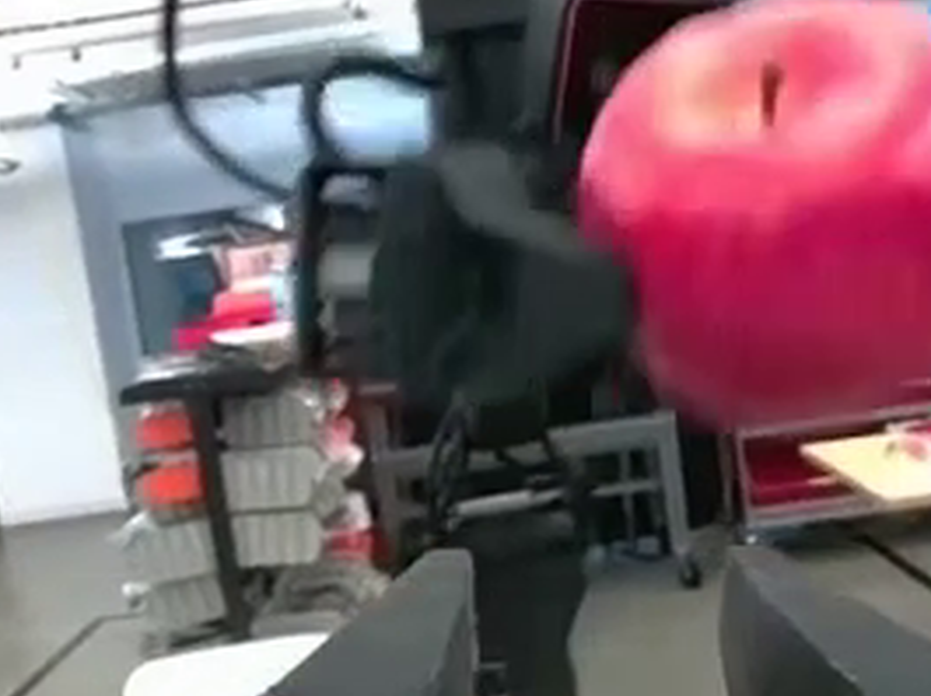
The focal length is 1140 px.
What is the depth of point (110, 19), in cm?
479.4
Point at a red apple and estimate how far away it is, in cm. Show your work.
Position in the image: (796, 162)
Endpoints: (734, 8), (867, 406)
Apparent span = √((867 - 734)² + (406 - 8)²) = 420 px
Real span ≈ 7.9 cm
Depth = focal length × real span / apparent span = 1140 × 7.9 / 420 = 21.4 cm
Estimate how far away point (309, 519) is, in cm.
266.7
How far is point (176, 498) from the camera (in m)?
2.593
